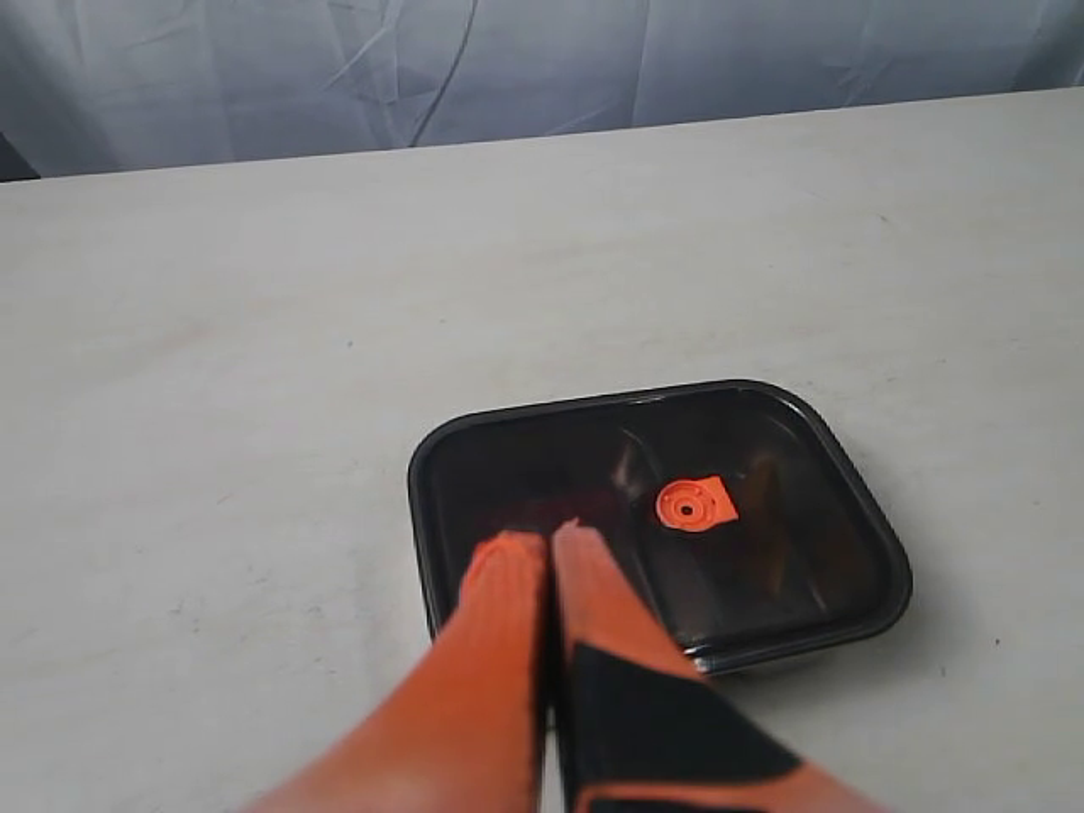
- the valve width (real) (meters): 0.036
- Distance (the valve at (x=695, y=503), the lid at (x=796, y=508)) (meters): 0.075
